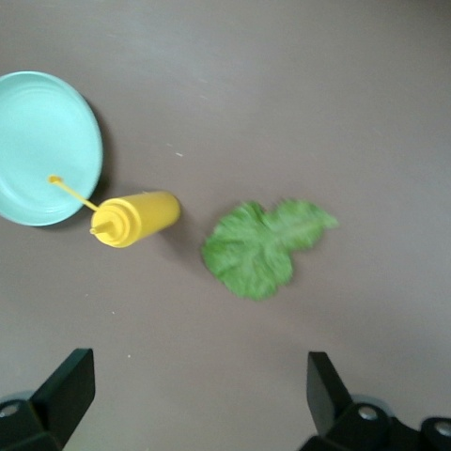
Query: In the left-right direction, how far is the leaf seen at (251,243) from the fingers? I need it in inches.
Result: Right: 1.7 in
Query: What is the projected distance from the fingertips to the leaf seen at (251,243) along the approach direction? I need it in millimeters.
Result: 295 mm
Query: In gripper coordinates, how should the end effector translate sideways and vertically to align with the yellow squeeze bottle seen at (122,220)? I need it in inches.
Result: Left: 3.3 in, up: 1.8 in
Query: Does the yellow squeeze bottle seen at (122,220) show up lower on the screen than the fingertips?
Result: No
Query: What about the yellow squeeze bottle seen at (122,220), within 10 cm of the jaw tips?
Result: No
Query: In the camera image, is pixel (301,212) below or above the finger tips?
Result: Above
